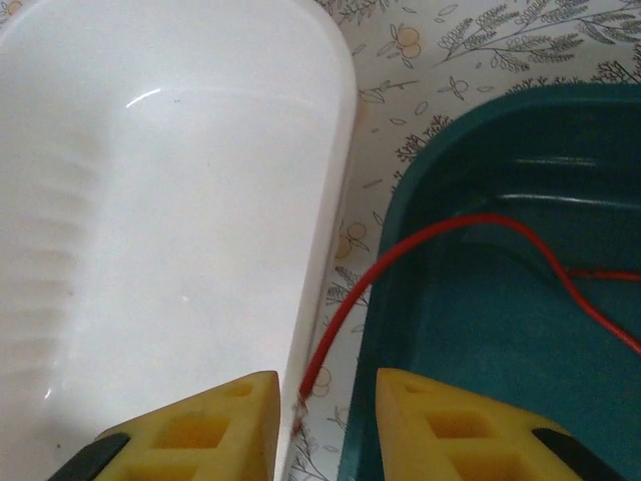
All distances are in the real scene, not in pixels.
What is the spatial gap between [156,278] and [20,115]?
9.5 cm

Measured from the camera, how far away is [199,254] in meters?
0.20

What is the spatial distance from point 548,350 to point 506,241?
0.05 m

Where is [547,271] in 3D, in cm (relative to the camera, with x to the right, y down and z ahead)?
(9.1, 1.3, 15.7)

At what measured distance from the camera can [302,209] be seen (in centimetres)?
18.6

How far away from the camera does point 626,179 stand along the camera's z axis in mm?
140

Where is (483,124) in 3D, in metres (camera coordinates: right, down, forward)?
(0.046, -0.033, 0.112)

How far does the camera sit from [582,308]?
0.499 ft

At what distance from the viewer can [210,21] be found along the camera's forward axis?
0.17 metres

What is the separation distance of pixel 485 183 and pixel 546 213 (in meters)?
0.03

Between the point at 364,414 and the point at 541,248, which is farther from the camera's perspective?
the point at 541,248

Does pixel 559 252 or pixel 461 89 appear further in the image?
pixel 461 89

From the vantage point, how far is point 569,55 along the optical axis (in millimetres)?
170

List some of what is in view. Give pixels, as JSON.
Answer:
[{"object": "red cable", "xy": [421, 235]}]

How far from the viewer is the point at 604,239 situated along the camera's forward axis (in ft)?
0.50

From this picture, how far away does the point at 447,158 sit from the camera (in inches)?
4.71

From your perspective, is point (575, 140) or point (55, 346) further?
point (55, 346)

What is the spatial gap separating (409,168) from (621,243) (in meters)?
0.10
